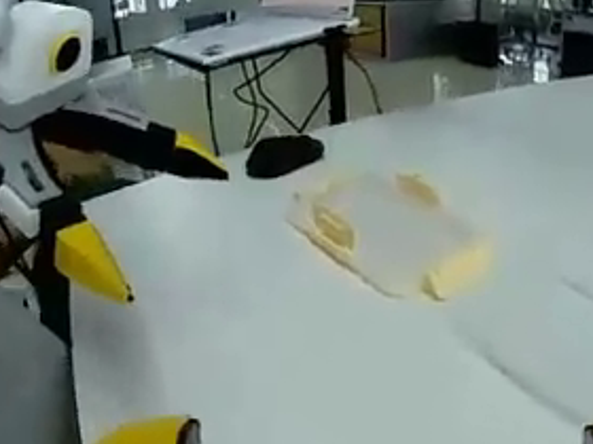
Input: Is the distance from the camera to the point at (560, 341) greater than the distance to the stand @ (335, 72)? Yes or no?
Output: no
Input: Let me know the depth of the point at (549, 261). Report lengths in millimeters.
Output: 327 millimeters
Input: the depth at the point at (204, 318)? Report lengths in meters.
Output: 0.330 meters
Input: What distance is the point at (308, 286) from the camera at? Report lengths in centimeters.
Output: 34.9 centimeters
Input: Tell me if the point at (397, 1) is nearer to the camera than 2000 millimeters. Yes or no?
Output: no
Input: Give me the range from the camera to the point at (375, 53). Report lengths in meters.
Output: 4.703 meters
